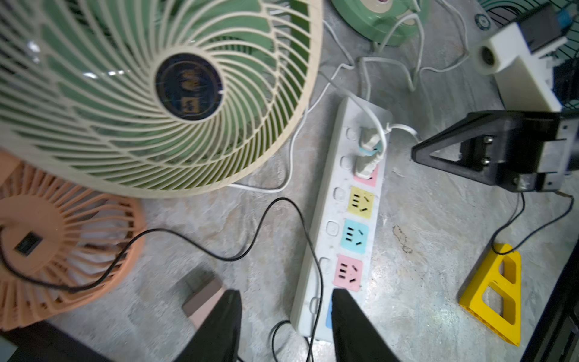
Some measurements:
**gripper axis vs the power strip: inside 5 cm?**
No

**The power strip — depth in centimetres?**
About 25.0 cm

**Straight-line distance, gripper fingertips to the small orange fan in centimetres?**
About 19.5 cm

